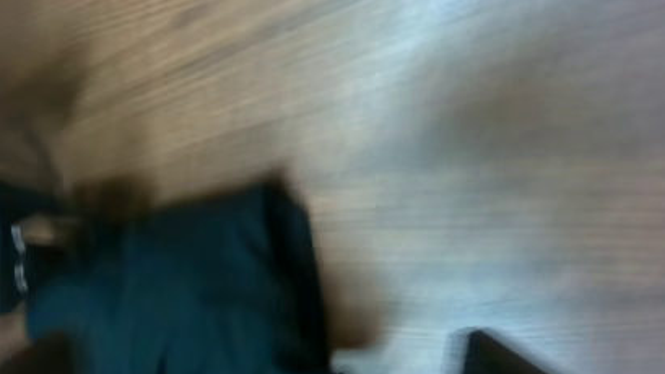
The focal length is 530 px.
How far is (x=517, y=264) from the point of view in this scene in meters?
0.301

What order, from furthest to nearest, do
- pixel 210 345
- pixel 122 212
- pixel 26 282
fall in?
pixel 122 212 → pixel 210 345 → pixel 26 282

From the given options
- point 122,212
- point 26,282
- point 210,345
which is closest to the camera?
point 26,282

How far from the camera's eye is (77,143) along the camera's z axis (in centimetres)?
36.0

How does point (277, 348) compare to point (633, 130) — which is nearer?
point (633, 130)

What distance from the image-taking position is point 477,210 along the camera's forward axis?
0.979 ft

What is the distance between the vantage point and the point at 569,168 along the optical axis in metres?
0.280

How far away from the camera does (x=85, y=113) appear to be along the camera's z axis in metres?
0.350

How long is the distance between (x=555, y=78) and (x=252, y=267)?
18.6 centimetres

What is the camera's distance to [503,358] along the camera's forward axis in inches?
3.21

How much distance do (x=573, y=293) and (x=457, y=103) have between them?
0.387 feet

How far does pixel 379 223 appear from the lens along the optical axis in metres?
0.316

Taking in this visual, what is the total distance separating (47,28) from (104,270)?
17.3cm

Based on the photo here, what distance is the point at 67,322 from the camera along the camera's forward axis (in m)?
0.326

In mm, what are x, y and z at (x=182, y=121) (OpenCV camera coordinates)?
(-97, -43, 331)

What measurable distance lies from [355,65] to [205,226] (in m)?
0.129

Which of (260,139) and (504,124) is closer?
(504,124)

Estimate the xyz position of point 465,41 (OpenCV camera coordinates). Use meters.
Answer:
(0.067, -0.074, 0.274)

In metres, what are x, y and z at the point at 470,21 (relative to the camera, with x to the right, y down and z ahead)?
(0.069, -0.083, 0.271)

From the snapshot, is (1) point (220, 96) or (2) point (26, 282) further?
(1) point (220, 96)

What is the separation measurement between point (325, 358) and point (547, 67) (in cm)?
20.3

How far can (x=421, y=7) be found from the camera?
0.275m

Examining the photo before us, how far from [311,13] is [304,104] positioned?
51 mm
